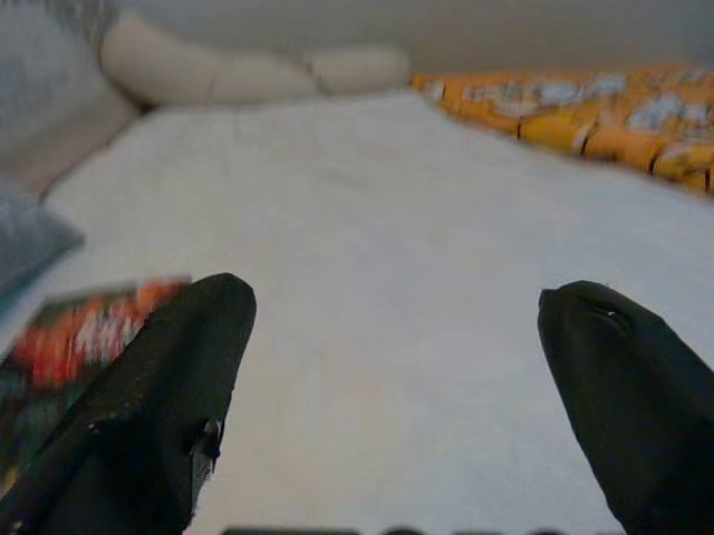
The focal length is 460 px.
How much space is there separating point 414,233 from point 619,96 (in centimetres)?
79.3

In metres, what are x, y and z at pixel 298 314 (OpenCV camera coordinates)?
(-0.057, 0.042, 0.412)

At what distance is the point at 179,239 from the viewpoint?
541mm

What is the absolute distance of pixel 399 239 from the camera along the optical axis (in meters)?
0.528

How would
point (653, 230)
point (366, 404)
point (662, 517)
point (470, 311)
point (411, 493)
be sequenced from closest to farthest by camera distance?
1. point (662, 517)
2. point (411, 493)
3. point (366, 404)
4. point (470, 311)
5. point (653, 230)

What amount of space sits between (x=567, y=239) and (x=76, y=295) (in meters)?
0.517

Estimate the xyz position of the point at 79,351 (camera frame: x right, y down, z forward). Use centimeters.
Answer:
(-22.3, 6.6, 35.7)

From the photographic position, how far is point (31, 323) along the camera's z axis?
1.300 ft

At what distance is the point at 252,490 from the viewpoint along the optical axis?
0.273 meters

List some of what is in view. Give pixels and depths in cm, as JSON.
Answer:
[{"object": "book", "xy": [78, 347], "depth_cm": 36.1}]

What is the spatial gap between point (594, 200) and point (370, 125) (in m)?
0.483

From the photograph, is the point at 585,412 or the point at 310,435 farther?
the point at 310,435

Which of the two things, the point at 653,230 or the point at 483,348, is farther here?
the point at 653,230

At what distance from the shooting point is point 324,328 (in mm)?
395

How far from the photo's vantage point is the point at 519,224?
551mm

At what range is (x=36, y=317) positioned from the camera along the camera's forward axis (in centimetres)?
40.4

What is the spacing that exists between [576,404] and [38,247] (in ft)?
1.819

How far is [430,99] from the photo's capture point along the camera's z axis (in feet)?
3.550
